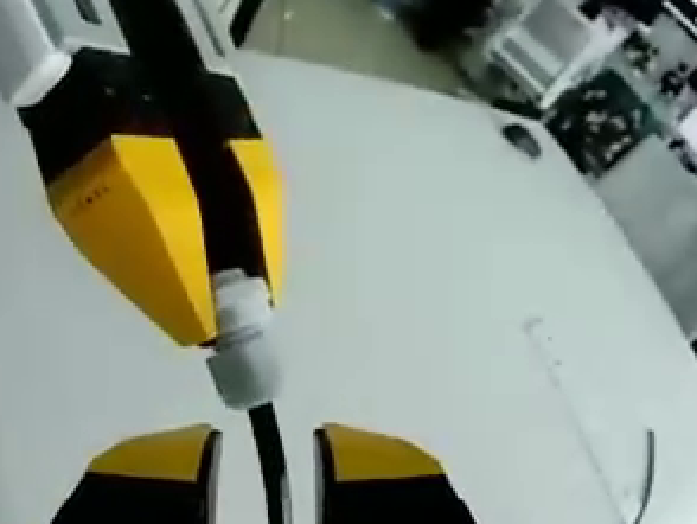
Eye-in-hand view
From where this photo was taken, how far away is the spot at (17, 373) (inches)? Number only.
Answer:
9.7
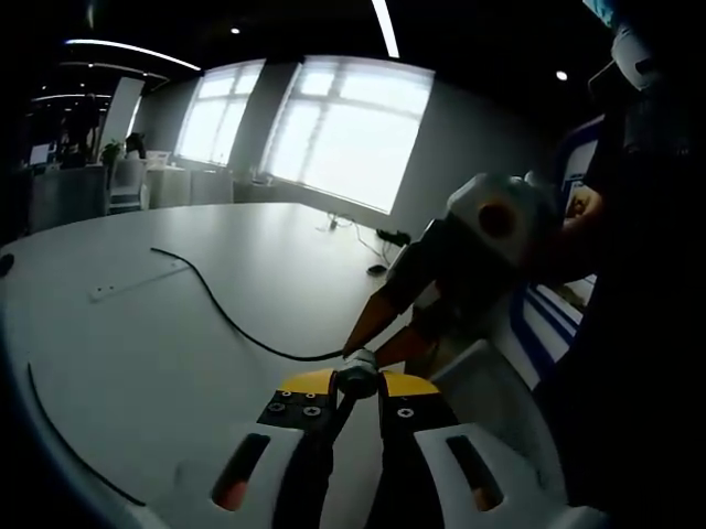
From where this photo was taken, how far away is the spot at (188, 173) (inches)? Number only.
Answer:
102.0
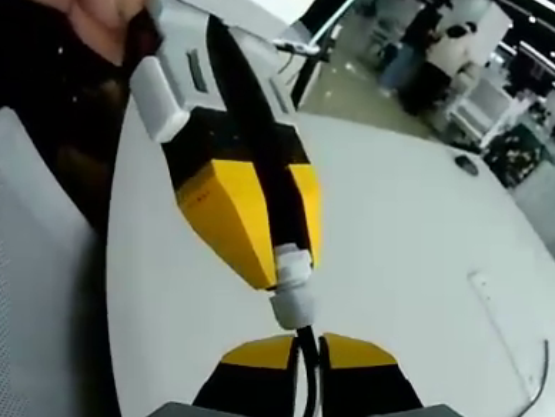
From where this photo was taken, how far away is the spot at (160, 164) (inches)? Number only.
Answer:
15.8
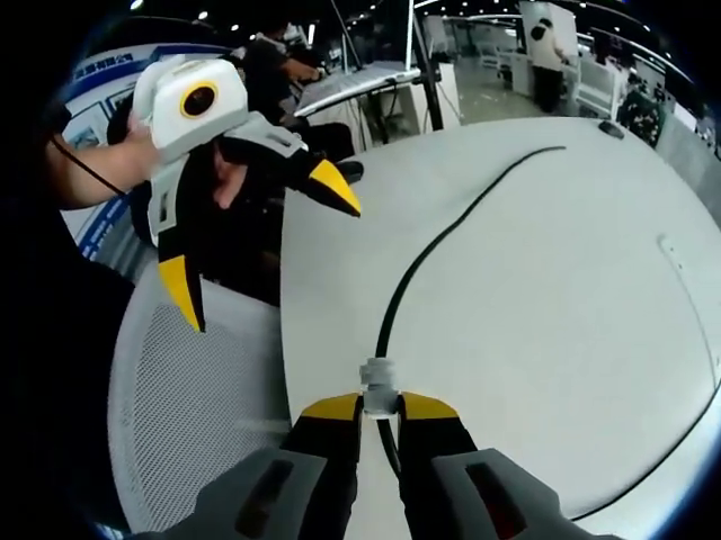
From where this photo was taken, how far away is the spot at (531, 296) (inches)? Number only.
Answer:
8.0
